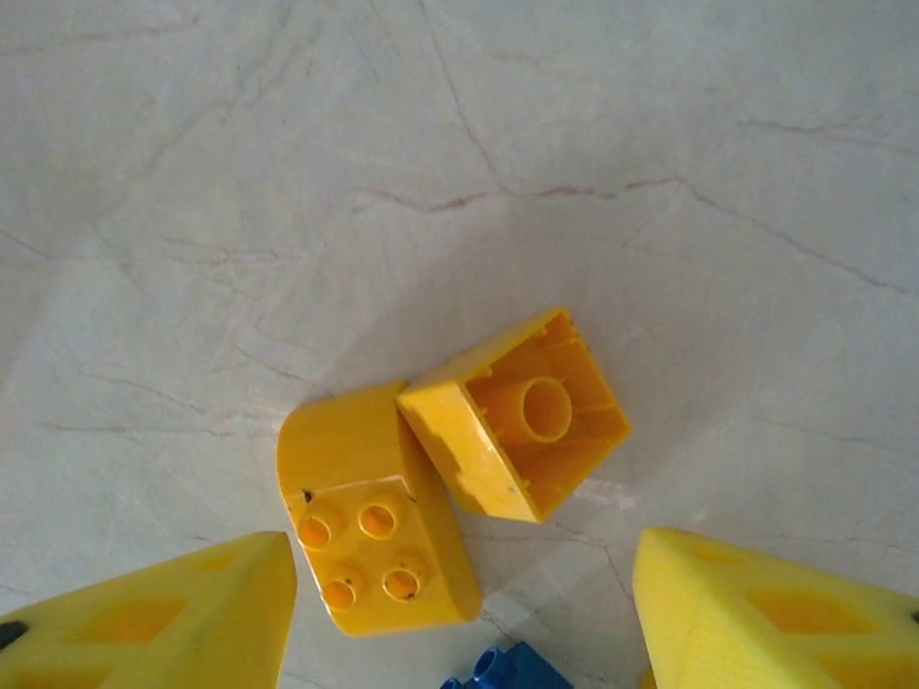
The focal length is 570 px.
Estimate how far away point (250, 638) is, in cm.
7.6
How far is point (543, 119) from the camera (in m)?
0.117
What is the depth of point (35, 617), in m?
0.064
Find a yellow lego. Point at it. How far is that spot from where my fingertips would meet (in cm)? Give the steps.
Where the fingertips would meet: at (461, 559), depth ≈ 9.3 cm
Yellow lego: at (514, 419), depth ≈ 10.8 cm
Ahead = object depth − fingertip depth = 10.8 − 9.3 = 1.5 cm
Right of the fingertips ≈ 1.0 cm
Down from the fingertips ≈ -2.1 cm
Total distance = √(ahead² + right² + down²) = √(1.5² + 1.0² + (-2.1)²) = 2.8 cm
